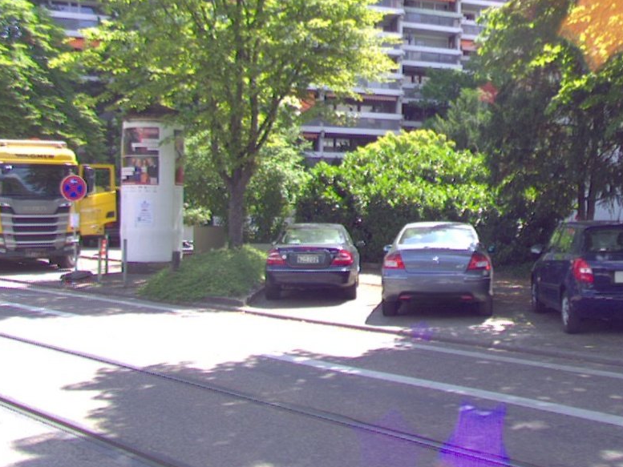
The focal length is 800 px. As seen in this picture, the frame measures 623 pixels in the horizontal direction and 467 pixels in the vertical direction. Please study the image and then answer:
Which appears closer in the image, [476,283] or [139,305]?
[476,283]

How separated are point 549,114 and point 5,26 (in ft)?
83.4

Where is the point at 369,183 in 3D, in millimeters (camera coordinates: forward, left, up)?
(23631, -1752, 1427)

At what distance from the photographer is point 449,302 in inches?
464

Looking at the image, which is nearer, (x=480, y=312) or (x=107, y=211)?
(x=480, y=312)

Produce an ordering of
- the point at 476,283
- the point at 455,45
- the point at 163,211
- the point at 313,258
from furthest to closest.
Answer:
the point at 455,45 > the point at 163,211 > the point at 313,258 > the point at 476,283

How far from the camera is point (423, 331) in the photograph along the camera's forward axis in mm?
11519

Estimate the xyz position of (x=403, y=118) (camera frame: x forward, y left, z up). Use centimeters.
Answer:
(6037, -710, 846)

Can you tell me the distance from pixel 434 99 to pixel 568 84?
35880mm

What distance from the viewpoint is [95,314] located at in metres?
14.6

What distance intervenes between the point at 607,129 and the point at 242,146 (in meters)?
8.67

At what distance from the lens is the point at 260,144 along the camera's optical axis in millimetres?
20672

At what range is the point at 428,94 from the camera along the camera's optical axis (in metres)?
50.7

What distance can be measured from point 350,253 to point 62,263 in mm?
12830

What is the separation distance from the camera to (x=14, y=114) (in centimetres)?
3371

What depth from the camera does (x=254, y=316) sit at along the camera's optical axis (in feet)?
45.3

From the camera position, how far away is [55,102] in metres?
34.8

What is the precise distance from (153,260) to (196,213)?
775 cm

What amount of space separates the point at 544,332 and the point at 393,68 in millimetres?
10704

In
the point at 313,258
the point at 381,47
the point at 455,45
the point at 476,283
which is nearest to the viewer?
the point at 476,283

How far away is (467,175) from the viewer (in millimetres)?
23021

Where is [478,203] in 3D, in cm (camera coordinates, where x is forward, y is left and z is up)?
(2002, -427, 74)

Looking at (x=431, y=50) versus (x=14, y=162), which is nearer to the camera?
(x=14, y=162)
